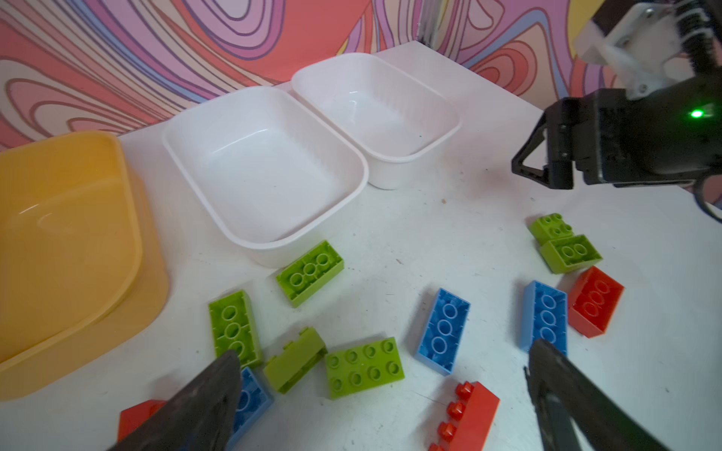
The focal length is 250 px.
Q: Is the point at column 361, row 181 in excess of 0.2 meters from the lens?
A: Yep
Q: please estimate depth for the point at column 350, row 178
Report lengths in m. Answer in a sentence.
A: The point at column 350, row 178 sits about 0.317 meters away.
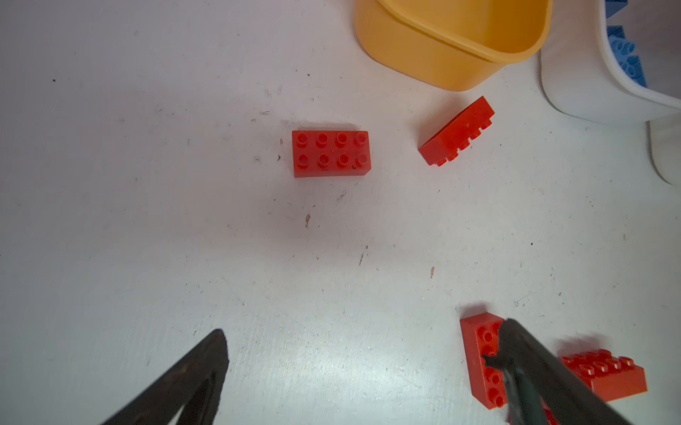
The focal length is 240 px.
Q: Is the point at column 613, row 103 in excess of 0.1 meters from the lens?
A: Yep
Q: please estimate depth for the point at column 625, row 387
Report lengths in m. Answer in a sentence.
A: The point at column 625, row 387 sits about 0.213 meters away.
